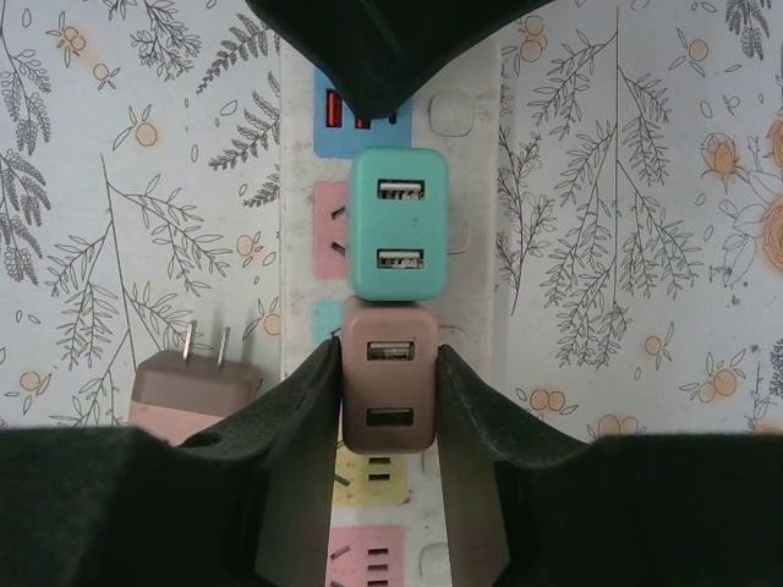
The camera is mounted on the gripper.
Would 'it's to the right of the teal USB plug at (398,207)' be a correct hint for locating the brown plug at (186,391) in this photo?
no
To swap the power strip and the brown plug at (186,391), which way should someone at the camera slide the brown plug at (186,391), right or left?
right
